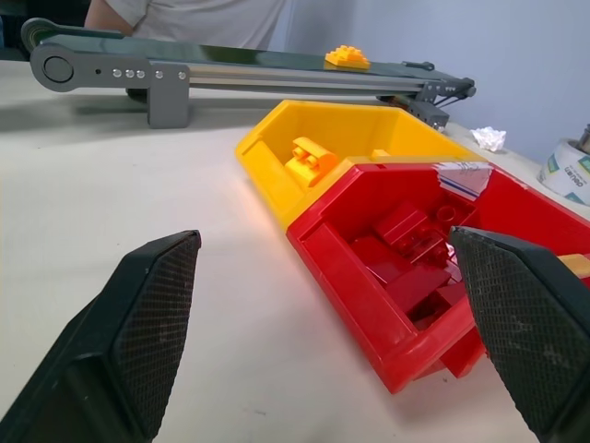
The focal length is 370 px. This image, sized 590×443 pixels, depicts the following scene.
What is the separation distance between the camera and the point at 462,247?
0.321 ft

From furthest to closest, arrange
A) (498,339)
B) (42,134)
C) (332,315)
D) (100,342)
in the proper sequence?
1. (42,134)
2. (332,315)
3. (498,339)
4. (100,342)

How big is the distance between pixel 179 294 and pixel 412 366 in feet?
0.385

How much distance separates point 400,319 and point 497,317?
0.312 ft

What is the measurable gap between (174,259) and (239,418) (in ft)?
0.366

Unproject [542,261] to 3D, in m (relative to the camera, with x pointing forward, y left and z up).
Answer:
(0.073, -0.051, -0.008)

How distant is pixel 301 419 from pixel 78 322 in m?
0.135

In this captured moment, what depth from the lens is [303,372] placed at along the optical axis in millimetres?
186

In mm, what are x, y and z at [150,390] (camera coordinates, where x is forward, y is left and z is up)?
(68, 26, -32)

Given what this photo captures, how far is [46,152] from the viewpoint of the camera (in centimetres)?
31.5

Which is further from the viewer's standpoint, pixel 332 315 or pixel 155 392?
pixel 332 315

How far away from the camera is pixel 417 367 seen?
0.157m

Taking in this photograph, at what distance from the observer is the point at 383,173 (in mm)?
233

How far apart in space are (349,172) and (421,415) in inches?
5.54

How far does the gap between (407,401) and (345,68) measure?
1.546 feet

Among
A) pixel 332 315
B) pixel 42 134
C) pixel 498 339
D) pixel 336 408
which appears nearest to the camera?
pixel 498 339

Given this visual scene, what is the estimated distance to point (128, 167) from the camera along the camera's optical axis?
1.047 feet

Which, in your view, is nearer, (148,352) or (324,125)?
(148,352)

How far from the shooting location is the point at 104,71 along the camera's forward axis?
333 mm

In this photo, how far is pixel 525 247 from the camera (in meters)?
0.077

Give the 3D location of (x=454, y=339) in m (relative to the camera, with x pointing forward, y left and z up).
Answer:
(0.153, -0.069, -0.050)

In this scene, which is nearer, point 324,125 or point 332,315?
point 332,315

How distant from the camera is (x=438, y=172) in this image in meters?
0.256
